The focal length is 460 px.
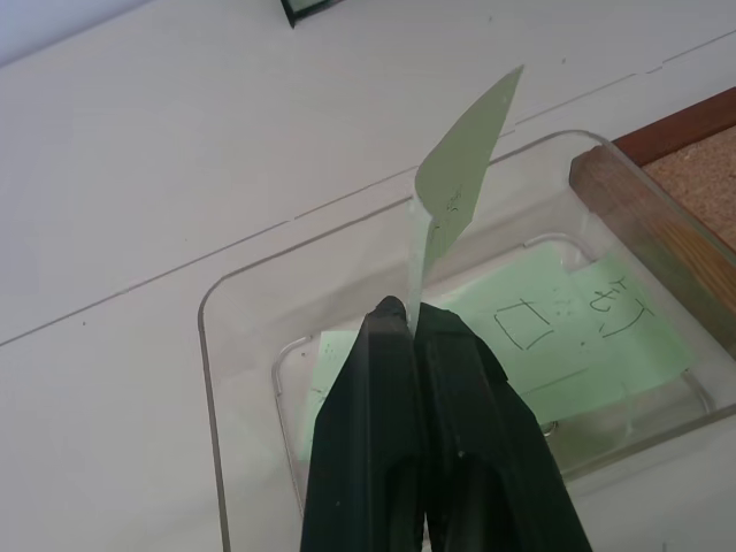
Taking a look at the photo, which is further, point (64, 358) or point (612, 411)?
point (64, 358)

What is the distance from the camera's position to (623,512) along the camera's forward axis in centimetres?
13.8

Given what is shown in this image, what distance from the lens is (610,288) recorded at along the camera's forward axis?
0.166 m

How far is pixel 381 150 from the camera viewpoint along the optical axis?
267 millimetres

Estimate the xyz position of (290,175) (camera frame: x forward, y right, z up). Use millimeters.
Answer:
(276, -48, 65)

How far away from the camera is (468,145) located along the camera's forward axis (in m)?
0.100

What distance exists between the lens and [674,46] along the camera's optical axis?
248mm

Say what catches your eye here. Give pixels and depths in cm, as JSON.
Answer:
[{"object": "green slips", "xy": [551, 340], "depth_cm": 16.2}, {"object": "green note", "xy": [466, 171], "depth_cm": 10.1}]

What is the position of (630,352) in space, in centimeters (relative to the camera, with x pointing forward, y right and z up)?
(15.2, 8.9, -2.4)

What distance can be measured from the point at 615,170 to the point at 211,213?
220 millimetres

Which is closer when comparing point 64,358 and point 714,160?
point 714,160

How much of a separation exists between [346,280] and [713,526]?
0.156 meters

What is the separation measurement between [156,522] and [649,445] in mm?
186

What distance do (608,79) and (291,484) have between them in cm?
26.1

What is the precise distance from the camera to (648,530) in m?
0.134

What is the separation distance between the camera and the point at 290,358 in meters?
0.207

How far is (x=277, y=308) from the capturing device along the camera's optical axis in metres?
0.212

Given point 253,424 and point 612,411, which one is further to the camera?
point 253,424
